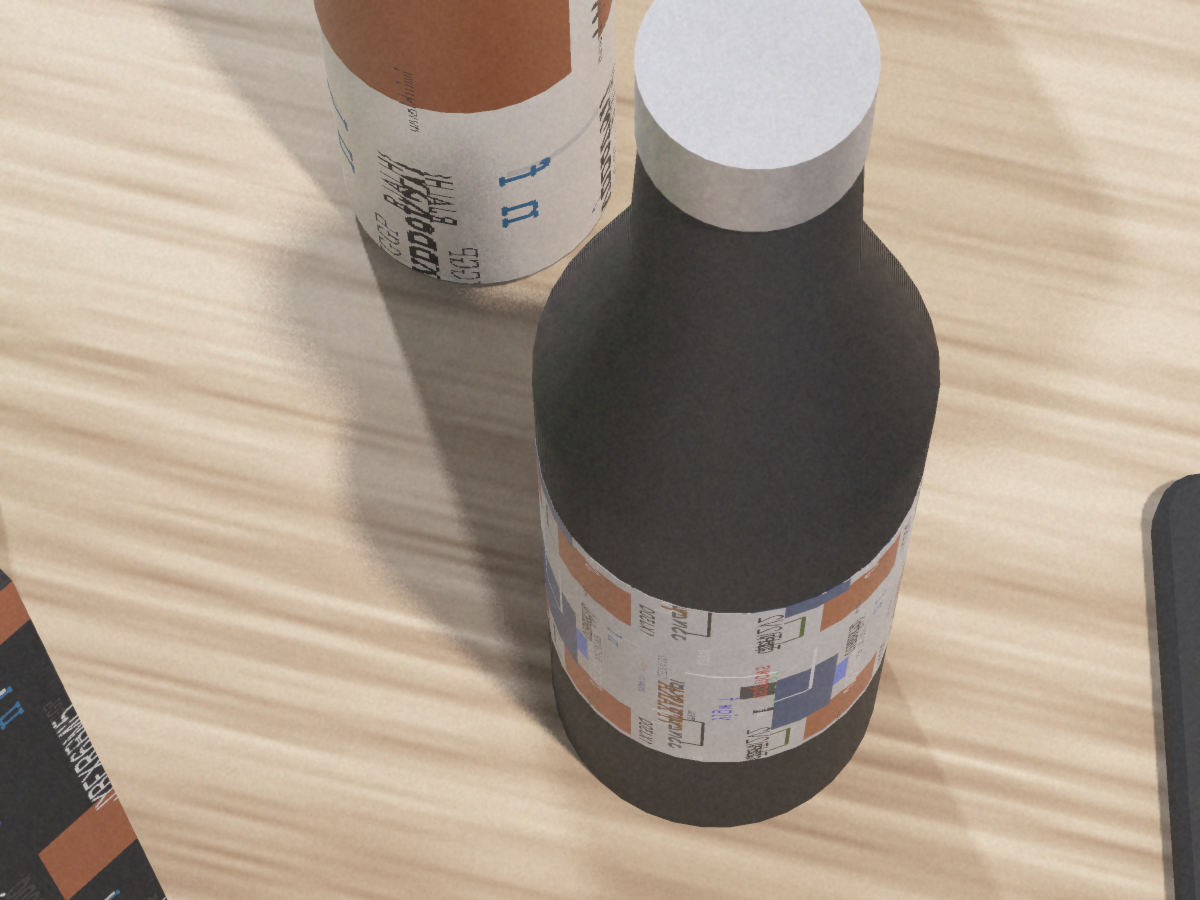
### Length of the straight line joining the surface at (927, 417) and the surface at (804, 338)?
Approx. 4.4cm

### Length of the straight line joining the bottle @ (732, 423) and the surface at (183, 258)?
Approx. 22.0cm

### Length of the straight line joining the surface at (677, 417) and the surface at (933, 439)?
Approx. 18.3cm

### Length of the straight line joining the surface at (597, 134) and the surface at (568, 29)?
Approx. 5.0cm

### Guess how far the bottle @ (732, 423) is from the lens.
Approx. 46.7cm

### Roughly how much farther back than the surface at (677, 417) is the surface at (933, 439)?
Approx. 17.6cm

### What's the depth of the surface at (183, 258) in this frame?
Approx. 66.0cm

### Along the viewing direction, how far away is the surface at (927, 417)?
Approx. 49.4cm

